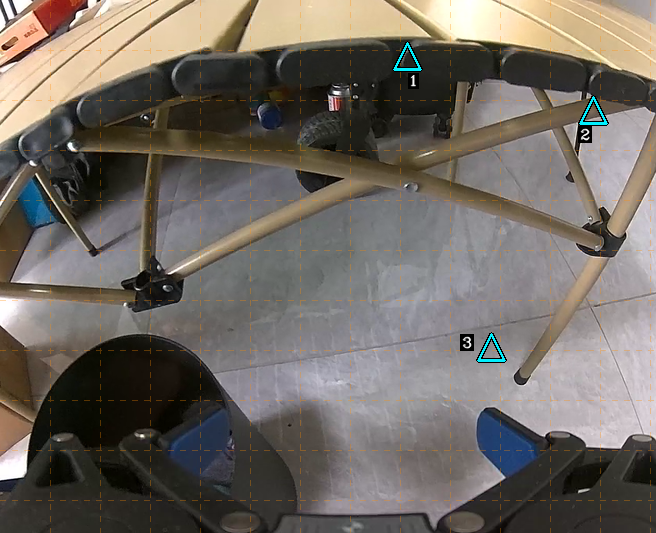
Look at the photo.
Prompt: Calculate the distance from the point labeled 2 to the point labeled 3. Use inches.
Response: My estimate is 17.3 inches.

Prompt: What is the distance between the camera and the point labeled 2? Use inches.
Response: Looks like 7.5 inches.

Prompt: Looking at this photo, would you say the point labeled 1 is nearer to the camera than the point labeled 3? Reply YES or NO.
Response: YES.

